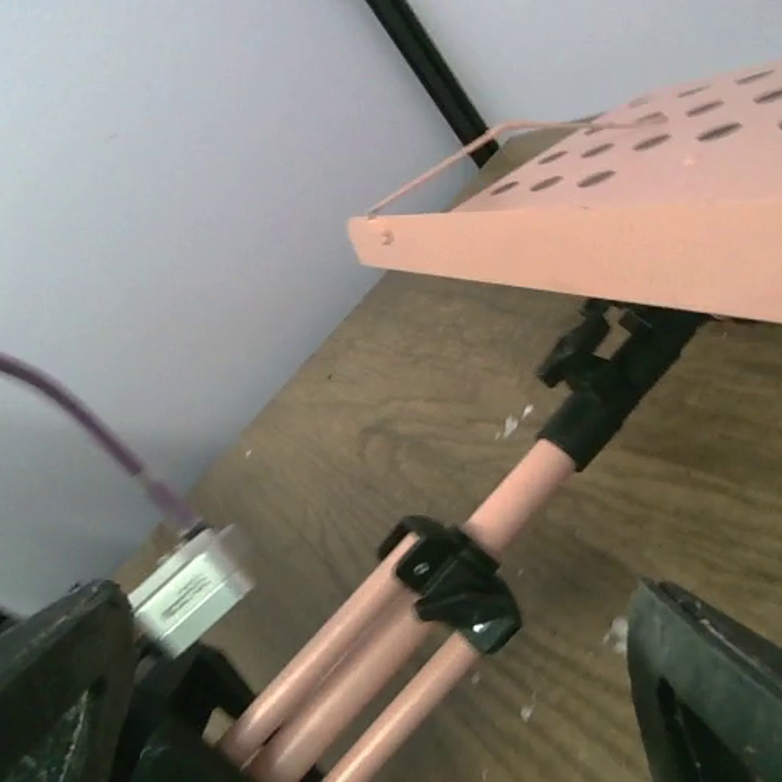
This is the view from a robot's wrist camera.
Input: how far ahead of the gripper tips is the pink pole at pixel x=297, y=748 along its axis
Round it. Tell me briefly.
Output: Estimated 8 cm.
Input: left or right to line up w/ the pink pole at pixel x=297, y=748? Tell me briefly.
Output: Left!
